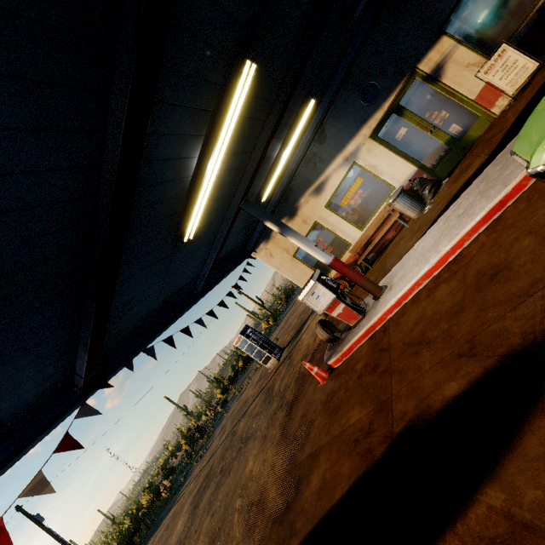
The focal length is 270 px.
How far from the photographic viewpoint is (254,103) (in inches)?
181

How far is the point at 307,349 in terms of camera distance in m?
10.5

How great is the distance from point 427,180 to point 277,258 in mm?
5740

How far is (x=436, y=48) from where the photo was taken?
6.99m

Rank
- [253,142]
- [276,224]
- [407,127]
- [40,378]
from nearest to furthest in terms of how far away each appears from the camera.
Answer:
[40,378], [253,142], [276,224], [407,127]

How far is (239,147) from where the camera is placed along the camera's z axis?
16.8ft

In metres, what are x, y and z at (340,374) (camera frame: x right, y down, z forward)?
(1.54, 2.31, 6.18)

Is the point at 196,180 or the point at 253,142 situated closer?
the point at 196,180

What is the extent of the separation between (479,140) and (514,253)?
5.51 meters

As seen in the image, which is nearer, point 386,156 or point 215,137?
point 215,137

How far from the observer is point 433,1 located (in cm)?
667

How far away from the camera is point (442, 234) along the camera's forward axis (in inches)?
206

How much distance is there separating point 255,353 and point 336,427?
36.4 feet

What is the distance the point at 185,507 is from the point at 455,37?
2005cm

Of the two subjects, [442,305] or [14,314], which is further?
[442,305]

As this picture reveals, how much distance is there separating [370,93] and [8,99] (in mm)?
8576

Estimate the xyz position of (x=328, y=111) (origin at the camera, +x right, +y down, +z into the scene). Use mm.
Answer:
(1693, -4899, 8273)

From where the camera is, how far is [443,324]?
12.7ft

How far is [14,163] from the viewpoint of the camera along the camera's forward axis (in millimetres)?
1981

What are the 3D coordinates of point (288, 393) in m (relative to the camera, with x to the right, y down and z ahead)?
(0.53, 4.11, 9.22)

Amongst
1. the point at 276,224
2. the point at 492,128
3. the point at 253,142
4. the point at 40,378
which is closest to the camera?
the point at 40,378

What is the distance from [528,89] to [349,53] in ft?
14.3

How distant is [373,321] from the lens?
19.0 ft
